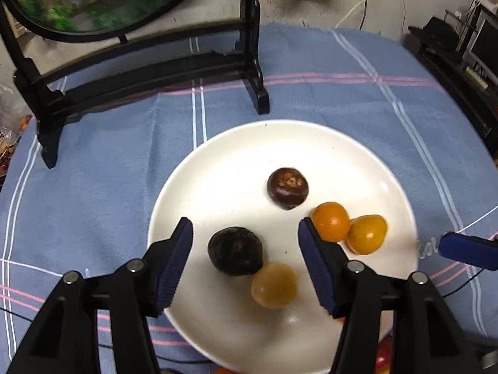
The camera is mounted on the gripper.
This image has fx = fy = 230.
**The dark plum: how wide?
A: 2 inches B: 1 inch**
A: 2 inches

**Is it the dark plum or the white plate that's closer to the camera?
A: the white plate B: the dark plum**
B: the dark plum

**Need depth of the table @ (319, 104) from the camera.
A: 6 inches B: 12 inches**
B: 12 inches

